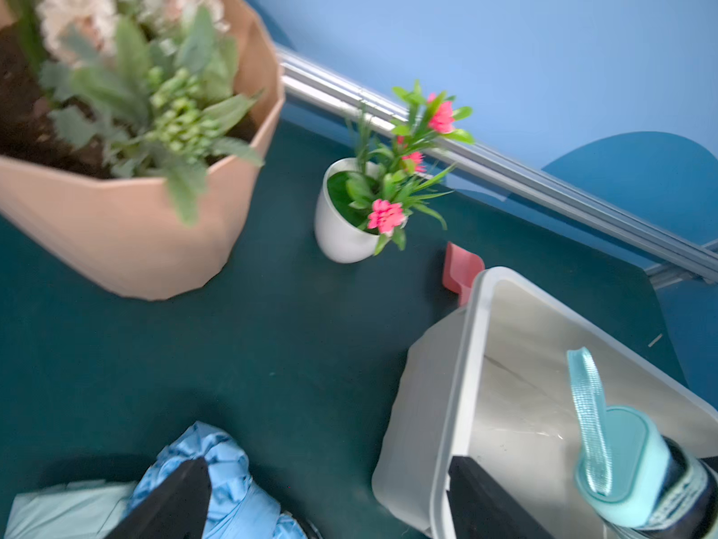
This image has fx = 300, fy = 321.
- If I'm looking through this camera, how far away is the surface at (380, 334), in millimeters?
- ~349 mm
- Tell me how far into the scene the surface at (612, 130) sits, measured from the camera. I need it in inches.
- ~17.4 in
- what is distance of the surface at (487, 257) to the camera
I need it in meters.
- ~0.475 m
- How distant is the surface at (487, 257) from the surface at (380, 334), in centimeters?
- ~22.6 cm
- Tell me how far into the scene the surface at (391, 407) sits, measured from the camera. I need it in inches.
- ~12.6 in
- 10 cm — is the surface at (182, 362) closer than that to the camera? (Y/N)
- N
